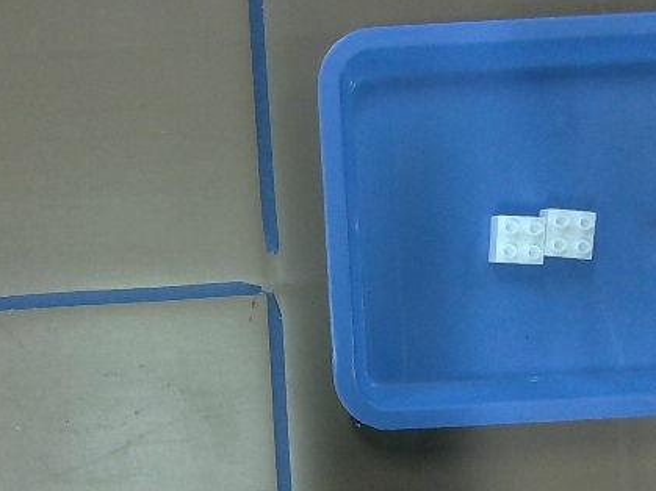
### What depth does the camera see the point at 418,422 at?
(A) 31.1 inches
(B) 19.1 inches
B

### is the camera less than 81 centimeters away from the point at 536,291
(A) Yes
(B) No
A

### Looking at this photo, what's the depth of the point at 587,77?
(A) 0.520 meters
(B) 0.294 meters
A

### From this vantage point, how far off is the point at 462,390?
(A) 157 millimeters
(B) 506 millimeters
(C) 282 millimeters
B

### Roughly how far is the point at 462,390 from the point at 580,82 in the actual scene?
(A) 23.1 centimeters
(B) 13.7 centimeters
A

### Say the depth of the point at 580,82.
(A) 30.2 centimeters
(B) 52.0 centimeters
B

